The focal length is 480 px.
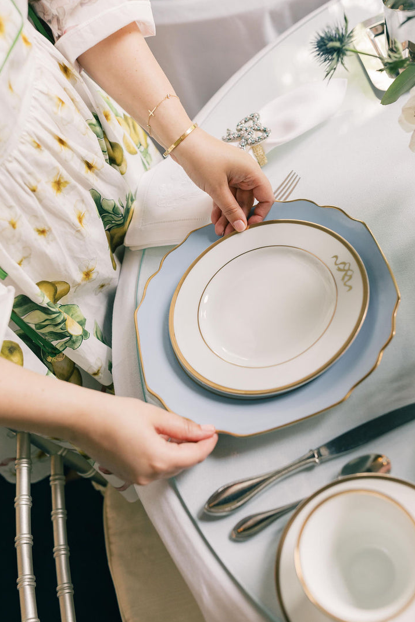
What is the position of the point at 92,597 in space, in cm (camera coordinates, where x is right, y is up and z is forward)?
(-25, -63, 106)

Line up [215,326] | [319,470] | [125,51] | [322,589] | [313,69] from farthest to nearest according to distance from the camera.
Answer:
[313,69]
[125,51]
[215,326]
[319,470]
[322,589]

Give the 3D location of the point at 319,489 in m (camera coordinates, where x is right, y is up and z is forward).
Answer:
(0.08, -0.13, 0.35)

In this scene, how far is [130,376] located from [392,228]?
1.09 ft

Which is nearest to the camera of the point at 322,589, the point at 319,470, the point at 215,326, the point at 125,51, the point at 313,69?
the point at 322,589

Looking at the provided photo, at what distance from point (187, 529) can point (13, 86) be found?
494 mm

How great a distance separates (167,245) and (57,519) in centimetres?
35

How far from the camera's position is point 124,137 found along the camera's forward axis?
2.46 feet

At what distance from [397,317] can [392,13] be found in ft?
1.18

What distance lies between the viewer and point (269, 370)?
0.44 m

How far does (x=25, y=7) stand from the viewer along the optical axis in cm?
58

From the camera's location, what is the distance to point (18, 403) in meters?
0.43

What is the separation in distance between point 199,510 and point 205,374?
0.40ft

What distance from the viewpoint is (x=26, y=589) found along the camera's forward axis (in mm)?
452

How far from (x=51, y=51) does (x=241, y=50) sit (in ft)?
2.63

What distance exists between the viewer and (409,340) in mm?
445

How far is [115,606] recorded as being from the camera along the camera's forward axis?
40.8 inches

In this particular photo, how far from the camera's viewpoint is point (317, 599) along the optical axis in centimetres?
30

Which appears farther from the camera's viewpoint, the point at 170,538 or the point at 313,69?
the point at 313,69

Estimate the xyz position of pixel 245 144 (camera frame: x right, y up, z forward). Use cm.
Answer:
(5, 23, 66)

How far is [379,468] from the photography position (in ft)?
1.25

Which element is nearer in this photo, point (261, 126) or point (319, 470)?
point (319, 470)

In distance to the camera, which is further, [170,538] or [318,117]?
[318,117]
